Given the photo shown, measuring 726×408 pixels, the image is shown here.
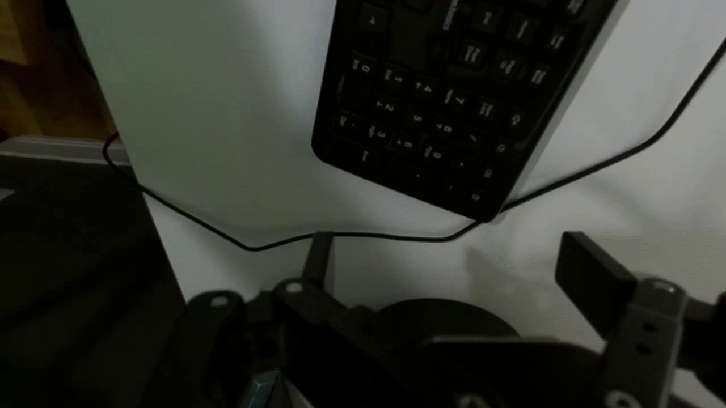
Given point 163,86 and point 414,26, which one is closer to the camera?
point 414,26

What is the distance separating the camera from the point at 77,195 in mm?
1031

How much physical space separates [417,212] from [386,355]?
23.5 centimetres

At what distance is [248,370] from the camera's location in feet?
0.372

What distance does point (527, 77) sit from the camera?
226 millimetres

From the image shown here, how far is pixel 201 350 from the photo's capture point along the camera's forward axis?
0.090 metres

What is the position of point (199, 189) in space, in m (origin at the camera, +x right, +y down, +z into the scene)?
(-0.137, -0.013, 0.344)

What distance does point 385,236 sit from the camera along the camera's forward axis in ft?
1.073

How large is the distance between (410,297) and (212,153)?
0.205 metres

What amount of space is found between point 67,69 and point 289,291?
4.621 ft

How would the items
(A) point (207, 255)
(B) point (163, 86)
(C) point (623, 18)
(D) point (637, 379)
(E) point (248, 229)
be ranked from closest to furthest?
(D) point (637, 379), (C) point (623, 18), (B) point (163, 86), (E) point (248, 229), (A) point (207, 255)

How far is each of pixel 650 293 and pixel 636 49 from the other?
0.566 ft

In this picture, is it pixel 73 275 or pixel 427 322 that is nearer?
pixel 427 322

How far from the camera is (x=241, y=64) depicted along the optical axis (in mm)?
275

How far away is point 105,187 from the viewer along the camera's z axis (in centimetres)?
105.8

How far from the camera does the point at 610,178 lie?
0.890 feet

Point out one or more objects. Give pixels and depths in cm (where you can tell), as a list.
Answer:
- thin black cable [391, 236]
- keyboard [420, 113]: 25.2 cm

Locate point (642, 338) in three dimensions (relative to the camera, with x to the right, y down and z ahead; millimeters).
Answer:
(58, 28, 88)
